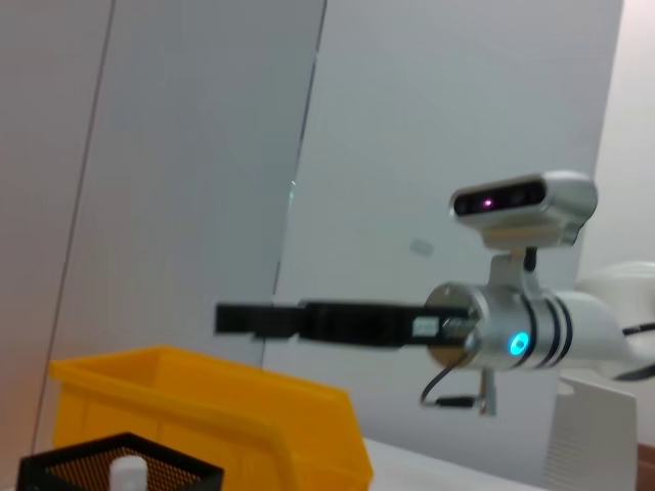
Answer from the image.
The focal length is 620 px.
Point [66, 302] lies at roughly 530 millimetres from the camera.
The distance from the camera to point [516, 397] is 826 millimetres.
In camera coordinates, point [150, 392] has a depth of 420 millimetres.
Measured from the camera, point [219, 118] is 698 millimetres away.
